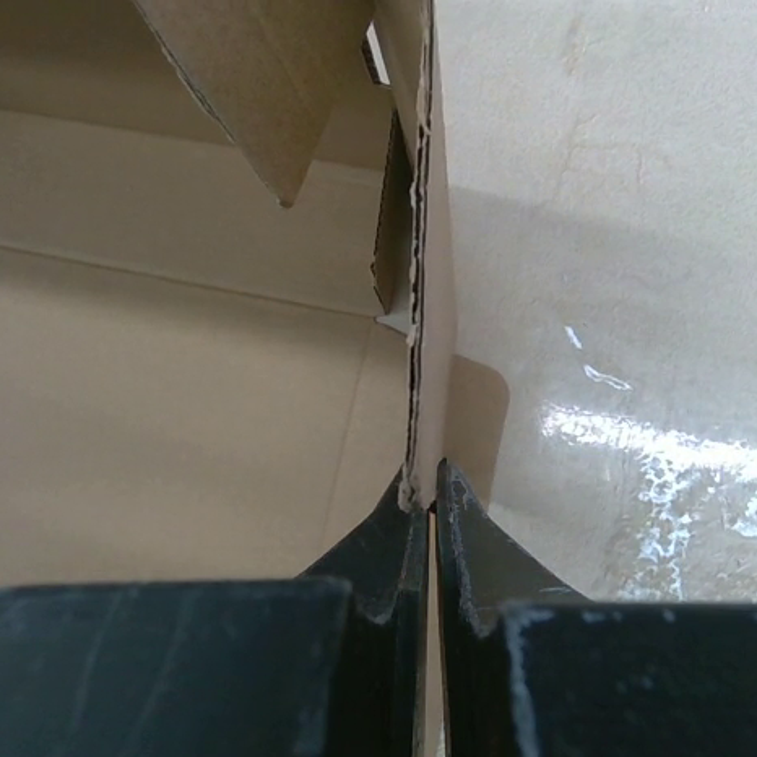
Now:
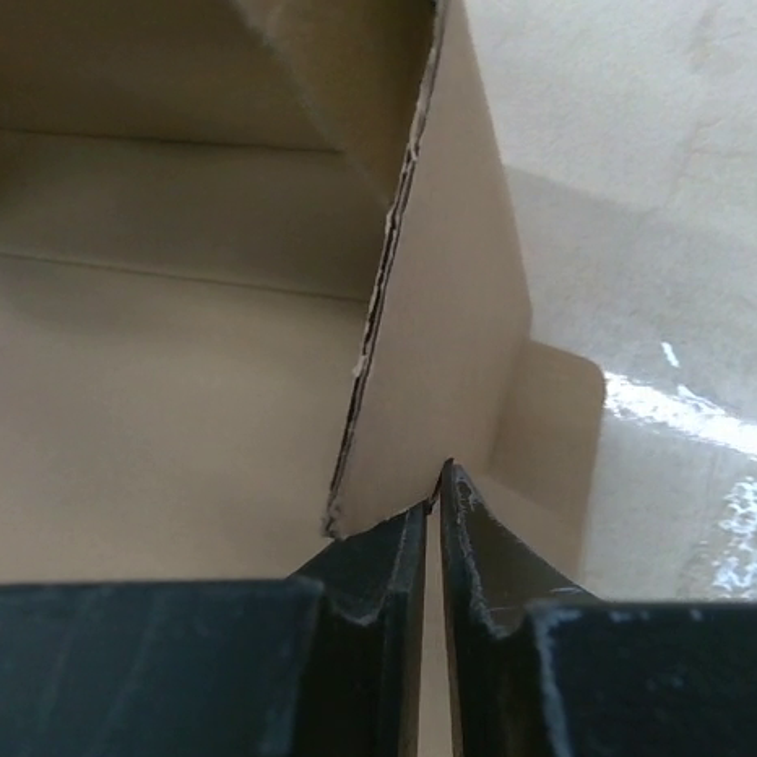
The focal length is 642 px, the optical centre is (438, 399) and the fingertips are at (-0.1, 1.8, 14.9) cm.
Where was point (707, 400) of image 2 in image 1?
[612, 377]
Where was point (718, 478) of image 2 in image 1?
[632, 451]
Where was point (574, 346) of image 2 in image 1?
[483, 341]
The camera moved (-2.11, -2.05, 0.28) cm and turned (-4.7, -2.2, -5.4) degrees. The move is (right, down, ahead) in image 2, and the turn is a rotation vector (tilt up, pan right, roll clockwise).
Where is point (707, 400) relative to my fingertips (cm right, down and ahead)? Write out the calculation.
Same point in image 1: (612, 377)
Lens distortion: small
With the camera's turn undone = (612, 377) rotated by (4.7, 2.2, 5.4) degrees = (644, 342)
Disparity in x = 644 - 707 = -63 px
Pixels from centre = 644 - 438 = 206 px
Depth = (focal length * move right - pixels from centre * move ahead) / disparity = (642 * (-2.11) - 206 * 0.28) / (-63) = (-1354.62 - 57.68) / (-63) = -1412.3 / (-63) = 22.4 cm
Right of the camera = (x - centre x) * depth / focal length = (707 - 438) * 22.4 / 642 = 9.4 cm
Down from the camera = (y - centre y) * depth / focal length = (400 - 399) * 22.4 / 642 = 0.0 cm
Offset = (right, down, depth) - fingertips = (9.4, 0.0, 22.4) - (-0.1, 1.8, 14.9) = (9.5, -1.8, 7.5) cm
Between the fingers? no
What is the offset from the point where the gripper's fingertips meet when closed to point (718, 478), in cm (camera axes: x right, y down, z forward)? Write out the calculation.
Same point in image 1: (632, 451)
Lens distortion: small
With the camera's turn undone = (632, 451) rotated by (4.7, 2.2, 5.4) degrees = (655, 418)
Disparity in x = 655 - 718 = -63 px
Pixels from centre = 655 - 438 = 217 px
Depth = (focal length * move right - pixels from centre * move ahead) / disparity = (642 * (-2.11) - 217 * 0.28) / (-63) = (-1354.62 - 60.76) / (-63) = -1415.38 / (-63) = 22.5 cm
Right of the camera = (x - centre x) * depth / focal length = (718 - 438) * 22.5 / 642 = 9.8 cm
Down from the camera = (y - centre y) * depth / focal length = (478 - 399) * 22.5 / 642 = 2.8 cm
Offset = (right, down, depth) - fingertips = (9.8, 2.8, 22.5) - (-0.1, 1.8, 14.9) = (9.9, 1.0, 7.6) cm
Between the fingers? no
